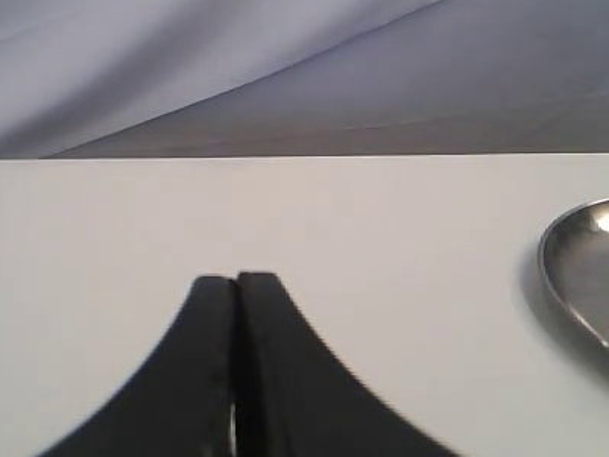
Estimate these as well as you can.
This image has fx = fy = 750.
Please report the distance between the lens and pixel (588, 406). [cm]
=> 41.8 cm
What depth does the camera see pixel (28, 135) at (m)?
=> 1.055 m
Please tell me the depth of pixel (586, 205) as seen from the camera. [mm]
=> 574 mm
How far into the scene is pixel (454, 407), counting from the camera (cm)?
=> 41.2 cm
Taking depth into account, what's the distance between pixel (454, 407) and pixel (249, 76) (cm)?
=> 72.2 cm
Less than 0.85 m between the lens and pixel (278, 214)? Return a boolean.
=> true
